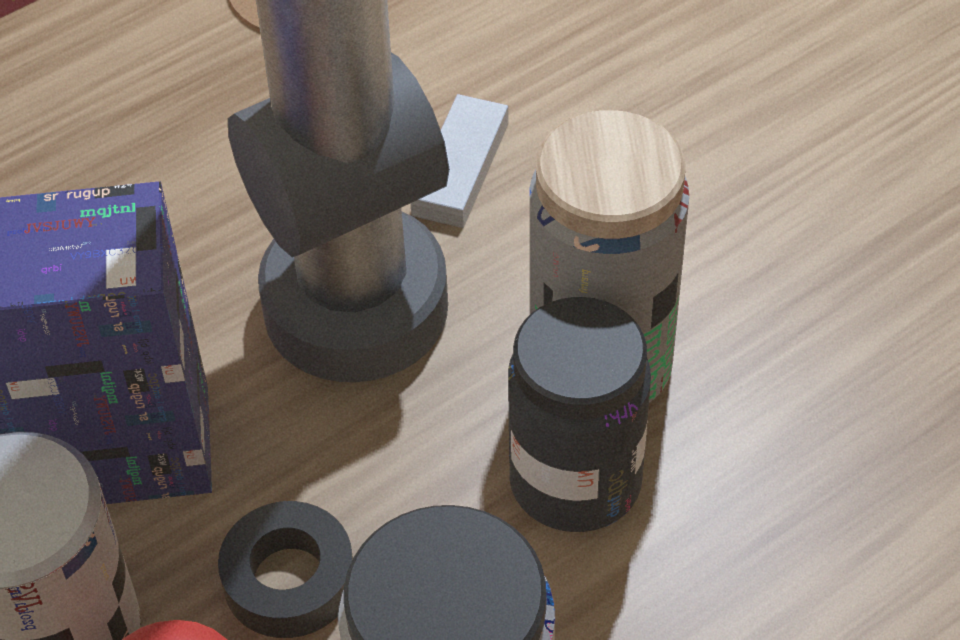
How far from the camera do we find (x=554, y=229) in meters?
0.840

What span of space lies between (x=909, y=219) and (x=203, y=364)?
1.215 feet

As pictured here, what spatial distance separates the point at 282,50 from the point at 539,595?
0.815 ft

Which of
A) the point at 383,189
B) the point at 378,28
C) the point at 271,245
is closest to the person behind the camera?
the point at 378,28

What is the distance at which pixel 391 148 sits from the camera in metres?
0.858

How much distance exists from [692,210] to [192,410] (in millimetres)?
300

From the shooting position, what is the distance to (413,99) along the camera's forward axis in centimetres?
86.2

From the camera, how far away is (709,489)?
91.2 centimetres

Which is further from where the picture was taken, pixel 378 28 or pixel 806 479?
pixel 806 479

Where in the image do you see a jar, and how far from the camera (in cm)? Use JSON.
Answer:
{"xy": [612, 223], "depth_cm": 82.1}

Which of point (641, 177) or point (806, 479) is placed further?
point (806, 479)

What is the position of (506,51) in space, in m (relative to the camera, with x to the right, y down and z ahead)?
(0.015, -0.150, 1.090)

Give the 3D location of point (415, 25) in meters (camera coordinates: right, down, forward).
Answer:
(-0.037, -0.167, 1.104)

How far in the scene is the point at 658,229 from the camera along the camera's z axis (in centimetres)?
83.6

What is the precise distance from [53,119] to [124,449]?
26.1 cm

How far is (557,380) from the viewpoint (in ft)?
2.692

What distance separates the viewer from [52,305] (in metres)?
0.792

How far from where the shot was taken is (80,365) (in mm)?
826
